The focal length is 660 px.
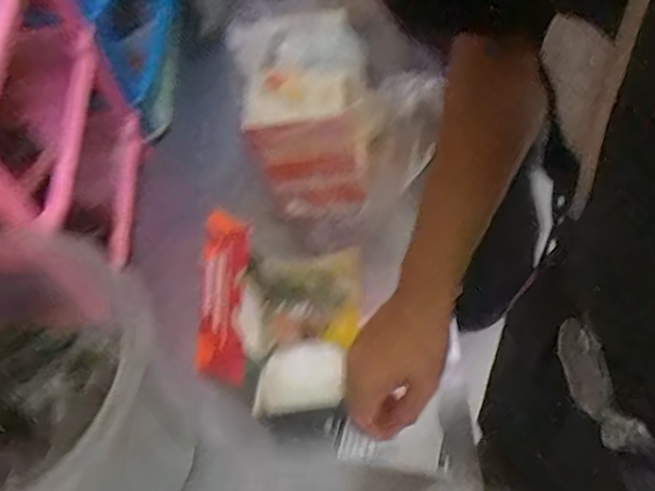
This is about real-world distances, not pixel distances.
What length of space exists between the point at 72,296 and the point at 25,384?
0.338 feet

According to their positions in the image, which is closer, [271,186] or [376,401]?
[376,401]

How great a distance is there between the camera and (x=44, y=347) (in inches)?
27.50

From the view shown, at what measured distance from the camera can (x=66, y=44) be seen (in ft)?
2.69

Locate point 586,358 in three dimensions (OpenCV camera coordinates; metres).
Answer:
(0.157, 0.068, 0.382)

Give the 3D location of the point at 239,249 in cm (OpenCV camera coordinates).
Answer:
(-8.4, 0.4, 67.2)

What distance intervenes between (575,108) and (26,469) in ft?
2.09

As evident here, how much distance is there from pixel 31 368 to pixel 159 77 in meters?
0.44

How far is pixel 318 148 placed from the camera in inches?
28.59

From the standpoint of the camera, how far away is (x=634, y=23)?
0.21 meters

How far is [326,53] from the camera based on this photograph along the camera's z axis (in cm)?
75.5

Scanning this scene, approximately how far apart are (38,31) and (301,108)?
0.959ft

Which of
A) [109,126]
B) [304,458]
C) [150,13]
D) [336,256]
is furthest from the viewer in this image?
[150,13]

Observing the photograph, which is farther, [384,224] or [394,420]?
[384,224]

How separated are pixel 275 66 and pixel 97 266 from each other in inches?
11.44

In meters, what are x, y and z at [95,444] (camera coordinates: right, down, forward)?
(-0.161, 0.140, 0.488)

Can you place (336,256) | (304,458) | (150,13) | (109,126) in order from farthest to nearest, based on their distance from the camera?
(150,13) → (109,126) → (336,256) → (304,458)

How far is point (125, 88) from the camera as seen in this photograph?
89.7 cm

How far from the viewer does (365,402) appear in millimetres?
535

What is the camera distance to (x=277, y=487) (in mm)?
659

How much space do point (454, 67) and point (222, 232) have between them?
30.0 centimetres

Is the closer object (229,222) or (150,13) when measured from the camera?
(229,222)

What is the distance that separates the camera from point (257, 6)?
0.77m
